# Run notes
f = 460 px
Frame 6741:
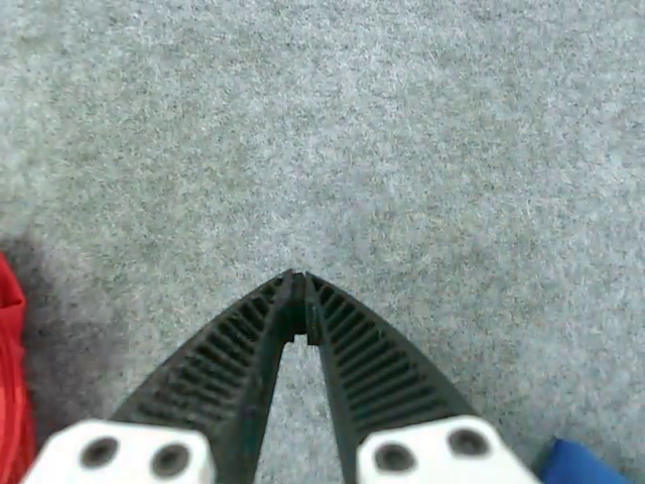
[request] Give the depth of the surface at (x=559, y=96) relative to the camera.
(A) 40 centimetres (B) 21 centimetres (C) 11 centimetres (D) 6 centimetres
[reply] B
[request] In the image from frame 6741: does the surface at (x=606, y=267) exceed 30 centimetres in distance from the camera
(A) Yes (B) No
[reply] B
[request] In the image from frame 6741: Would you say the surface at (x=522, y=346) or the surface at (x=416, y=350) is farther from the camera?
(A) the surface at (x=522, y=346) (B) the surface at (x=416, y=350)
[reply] A
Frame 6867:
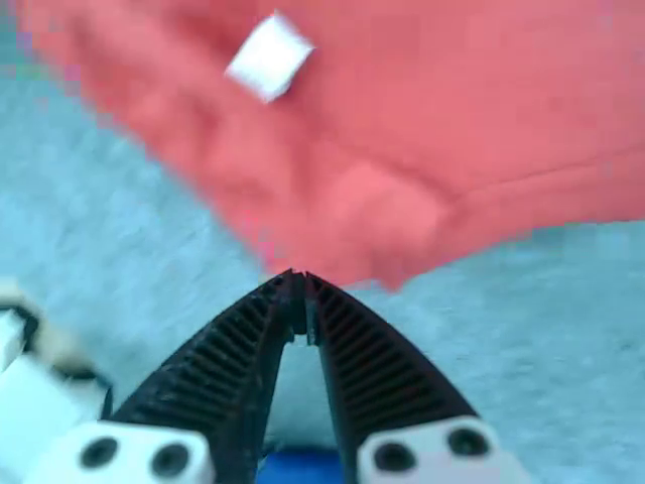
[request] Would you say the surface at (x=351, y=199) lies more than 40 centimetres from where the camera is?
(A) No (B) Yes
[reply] A
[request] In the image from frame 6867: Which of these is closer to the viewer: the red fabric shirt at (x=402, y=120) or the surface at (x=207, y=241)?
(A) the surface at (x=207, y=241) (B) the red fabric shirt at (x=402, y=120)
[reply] B
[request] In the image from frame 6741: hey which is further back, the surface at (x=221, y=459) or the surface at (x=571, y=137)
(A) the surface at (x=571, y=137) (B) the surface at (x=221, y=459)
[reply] A
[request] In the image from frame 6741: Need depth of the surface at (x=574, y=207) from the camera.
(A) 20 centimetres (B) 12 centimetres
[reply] A
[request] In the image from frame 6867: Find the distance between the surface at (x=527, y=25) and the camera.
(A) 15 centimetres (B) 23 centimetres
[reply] A
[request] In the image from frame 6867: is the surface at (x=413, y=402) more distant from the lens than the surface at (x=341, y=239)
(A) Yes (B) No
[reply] B
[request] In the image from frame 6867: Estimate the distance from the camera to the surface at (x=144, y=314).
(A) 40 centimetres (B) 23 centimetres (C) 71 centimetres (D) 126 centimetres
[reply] B
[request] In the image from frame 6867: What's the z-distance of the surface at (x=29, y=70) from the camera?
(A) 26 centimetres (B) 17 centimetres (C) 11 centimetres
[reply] B
